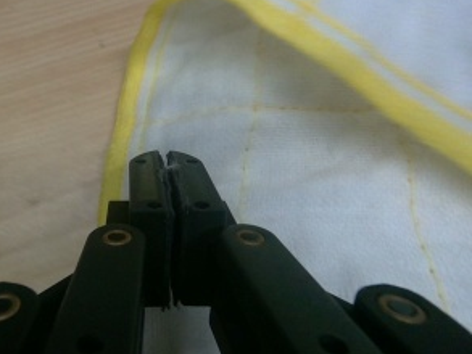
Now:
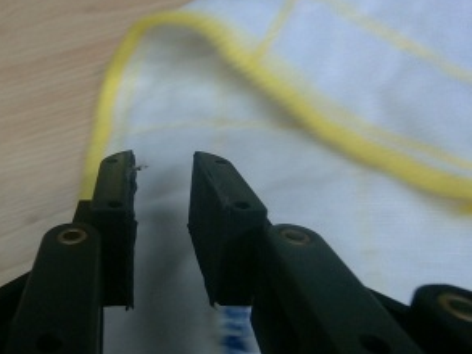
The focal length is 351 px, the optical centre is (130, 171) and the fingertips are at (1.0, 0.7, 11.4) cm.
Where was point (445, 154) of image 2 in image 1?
out of view
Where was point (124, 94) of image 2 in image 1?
[148, 81]
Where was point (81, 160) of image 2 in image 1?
[91, 144]
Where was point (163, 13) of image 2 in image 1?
out of view
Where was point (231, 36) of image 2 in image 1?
out of view
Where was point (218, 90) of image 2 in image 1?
[250, 71]
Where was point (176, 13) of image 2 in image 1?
out of view
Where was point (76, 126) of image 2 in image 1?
[79, 103]
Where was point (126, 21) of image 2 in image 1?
out of view
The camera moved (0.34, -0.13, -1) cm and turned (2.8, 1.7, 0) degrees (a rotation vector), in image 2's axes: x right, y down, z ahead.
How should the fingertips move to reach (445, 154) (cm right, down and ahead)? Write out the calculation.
In image 1: out of view, so can't triangulate
Depth ≈ 11.9 cm
Right of the camera = (x - centre x) * depth / focal length = (445 - 130) * 11.9 / 351 = 10.7 cm
Down from the camera = (y - centre y) * depth / focal length = (154 - 171) * 11.9 / 351 = -0.6 cm
Offset = (right, down, depth) - fingertips = (10.7, -0.6, 11.9) - (1.0, 0.7, 11.4) = (9.7, -1.3, 0.5) cm
Is that point where the fingertips would close? no
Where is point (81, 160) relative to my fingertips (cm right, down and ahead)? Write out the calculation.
In image 1: (91, 144)
Lens distortion: small
Without the rotation = (91, 144) rotated by (-2.8, -1.7, 0) degrees = (81, 161)
Disparity in y = 161 - 160 = 1 px, too small to triangulate
Depth ≈ 13.6 cm
Right of the camera = (x - centre x) * depth / focal length = (81 - 130) * 13.6 / 351 = -1.9 cm
Down from the camera = (y - centre y) * depth / focal length = (160 - 171) * 13.6 / 351 = -0.4 cm
Offset = (right, down, depth) - fingertips = (-1.9, -0.4, 13.6) - (1.0, 0.7, 11.4) = (-2.9, -1.1, 2.2) cm
Is that point where the fingertips would close? no
